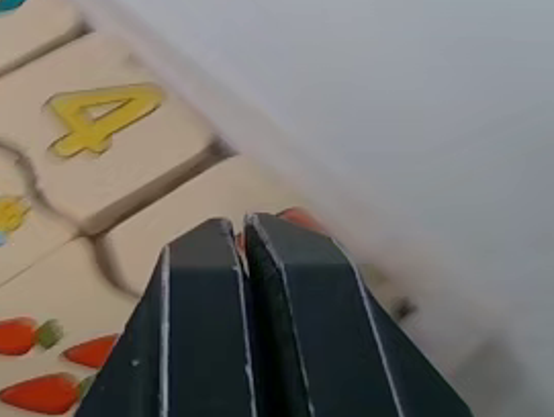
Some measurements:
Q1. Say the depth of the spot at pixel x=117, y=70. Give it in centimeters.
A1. 14.0 cm

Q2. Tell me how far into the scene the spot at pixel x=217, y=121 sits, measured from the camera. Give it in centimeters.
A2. 13.4 cm

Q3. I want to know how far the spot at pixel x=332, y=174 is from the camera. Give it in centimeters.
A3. 13.0 cm

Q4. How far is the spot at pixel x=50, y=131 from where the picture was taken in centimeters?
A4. 12.9 cm

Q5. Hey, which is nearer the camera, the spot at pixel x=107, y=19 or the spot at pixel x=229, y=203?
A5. the spot at pixel x=229, y=203

